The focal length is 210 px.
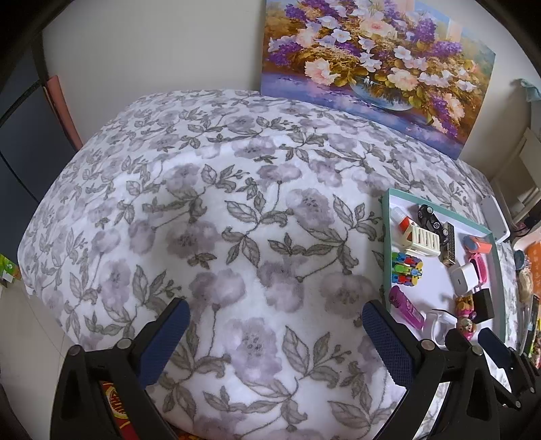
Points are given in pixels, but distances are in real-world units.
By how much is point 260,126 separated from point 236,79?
0.262 m

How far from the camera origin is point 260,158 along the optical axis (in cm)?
32.8

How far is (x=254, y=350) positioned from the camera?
19.3 cm

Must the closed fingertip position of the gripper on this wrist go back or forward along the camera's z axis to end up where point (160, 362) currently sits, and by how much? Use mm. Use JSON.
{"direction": "back", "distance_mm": 61}

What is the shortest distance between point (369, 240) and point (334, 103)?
1.239 ft

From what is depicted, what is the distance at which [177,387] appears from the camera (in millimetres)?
164

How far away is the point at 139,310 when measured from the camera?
20.4 cm

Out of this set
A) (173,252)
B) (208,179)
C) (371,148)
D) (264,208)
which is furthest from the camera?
(371,148)

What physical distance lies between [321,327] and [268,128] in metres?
0.363

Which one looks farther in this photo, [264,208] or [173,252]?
[264,208]

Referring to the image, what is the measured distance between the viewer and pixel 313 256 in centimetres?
24.8

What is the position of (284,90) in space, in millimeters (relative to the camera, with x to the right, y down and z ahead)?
(27, -378, 433)

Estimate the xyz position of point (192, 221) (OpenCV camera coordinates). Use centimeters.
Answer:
(-11.0, -2.2, 26.5)

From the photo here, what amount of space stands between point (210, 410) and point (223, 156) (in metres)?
0.365

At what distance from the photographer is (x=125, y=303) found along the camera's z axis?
0.672 feet

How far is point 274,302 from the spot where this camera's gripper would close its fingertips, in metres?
0.096

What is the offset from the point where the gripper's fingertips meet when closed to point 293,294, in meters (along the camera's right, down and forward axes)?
(0.022, 0.028, 0.094)

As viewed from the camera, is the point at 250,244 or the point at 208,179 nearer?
the point at 250,244

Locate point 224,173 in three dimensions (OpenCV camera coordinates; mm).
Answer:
(-78, -102, 309)

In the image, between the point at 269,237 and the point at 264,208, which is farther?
the point at 264,208

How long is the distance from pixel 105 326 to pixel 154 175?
0.255 meters

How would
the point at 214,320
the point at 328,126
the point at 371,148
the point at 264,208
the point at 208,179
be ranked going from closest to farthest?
the point at 214,320
the point at 264,208
the point at 208,179
the point at 371,148
the point at 328,126

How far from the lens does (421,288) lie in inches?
8.86

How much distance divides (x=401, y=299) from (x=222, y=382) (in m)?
0.207

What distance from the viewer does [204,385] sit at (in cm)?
16.9

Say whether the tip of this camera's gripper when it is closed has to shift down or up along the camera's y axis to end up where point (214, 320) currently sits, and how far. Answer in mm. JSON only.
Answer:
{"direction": "down", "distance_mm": 54}

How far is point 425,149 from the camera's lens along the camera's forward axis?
38.9 cm
